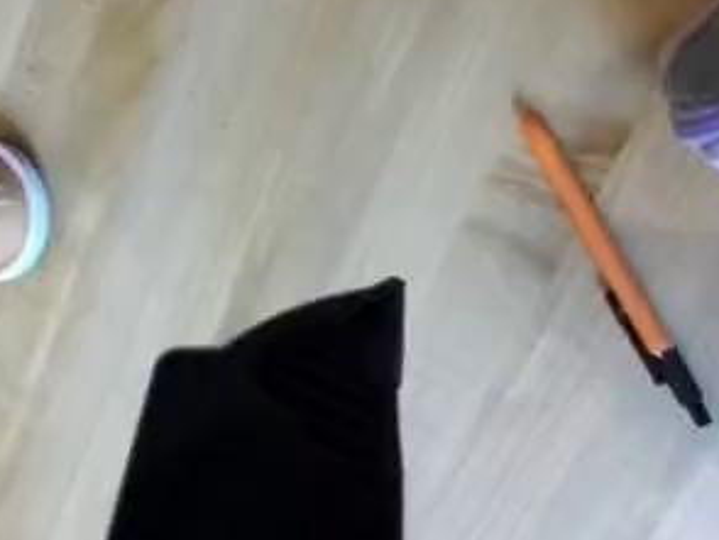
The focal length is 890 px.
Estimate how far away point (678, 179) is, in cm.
35.8
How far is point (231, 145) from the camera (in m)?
0.442
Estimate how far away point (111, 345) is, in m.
0.488
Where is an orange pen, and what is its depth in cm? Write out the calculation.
Position in the image: (607, 262)
Endpoints: (520, 103), (701, 425)
Size in the image = √((701 - 520)² + (425 - 103)²) = 369 px
Physical size ≈ 15.3 cm
Depth = focal length × physical size / size in the image = 890 × 15.3 / 369 = 36.9 cm
